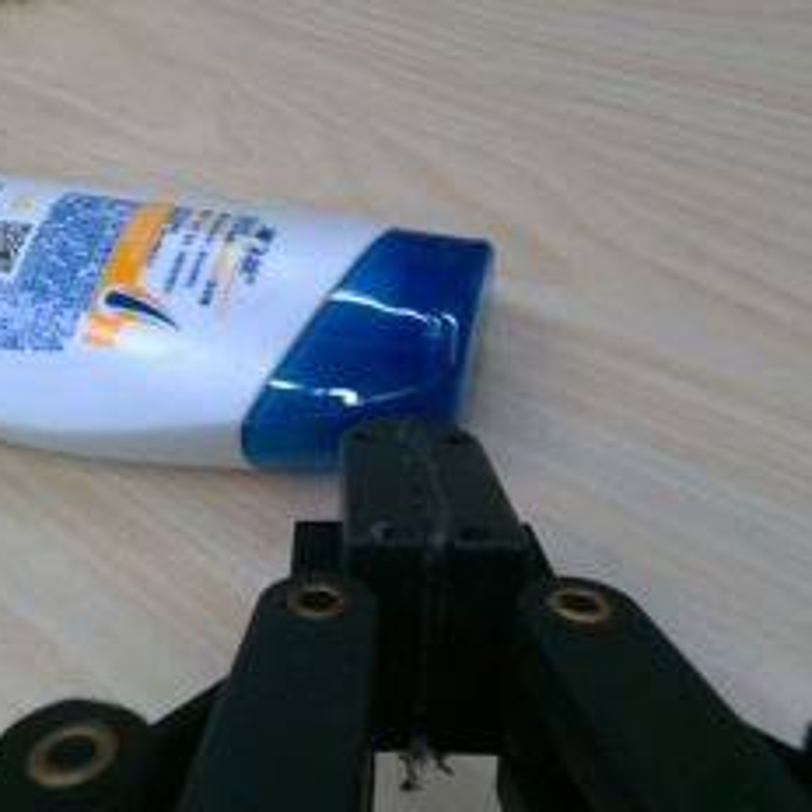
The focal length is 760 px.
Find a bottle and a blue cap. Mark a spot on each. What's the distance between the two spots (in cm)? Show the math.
Bottle: at (43, 299), depth: about 14.7 cm
Blue cap: at (376, 351), depth: about 13.5 cm
Gap across the image: about 6.5 cm
Depth gap = 14.7 - 13.5 = 1.2 cm
Distance = sqrt(gap across the image^2 + depth gap^2) = sqrt(6.5^2 + 1.2^2) = 6.6 cm
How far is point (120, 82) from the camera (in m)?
0.24
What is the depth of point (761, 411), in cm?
15.6
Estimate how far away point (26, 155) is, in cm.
22.5
